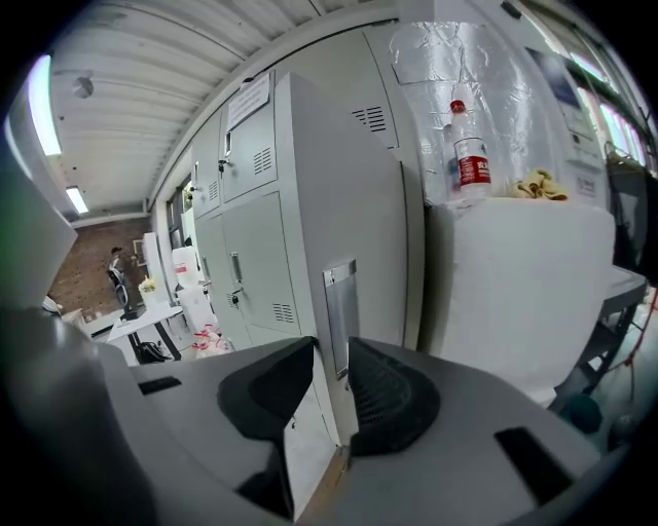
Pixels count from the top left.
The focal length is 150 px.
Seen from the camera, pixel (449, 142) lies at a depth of 23.7 cm.
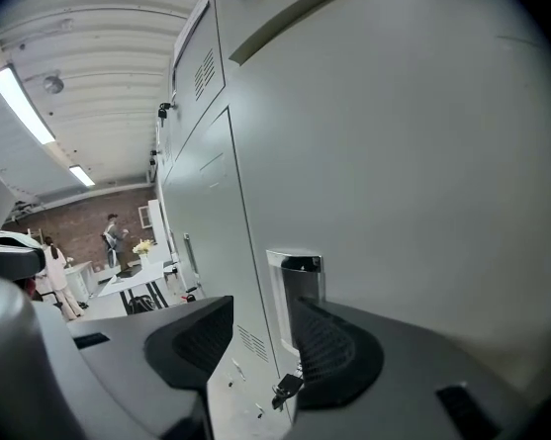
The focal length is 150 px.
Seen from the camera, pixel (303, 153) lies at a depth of 9.2 cm.
